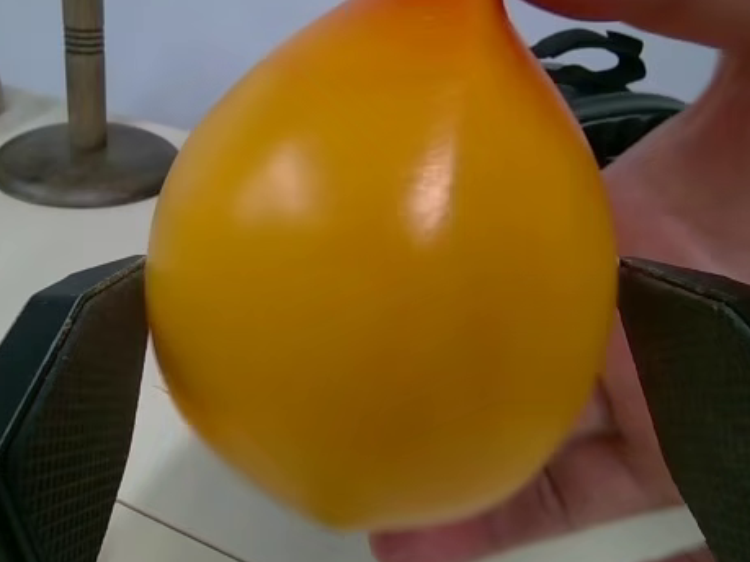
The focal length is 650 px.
**What's the grasp width for the fruit near (383, 244)? Tell me briefly.**
6.8cm

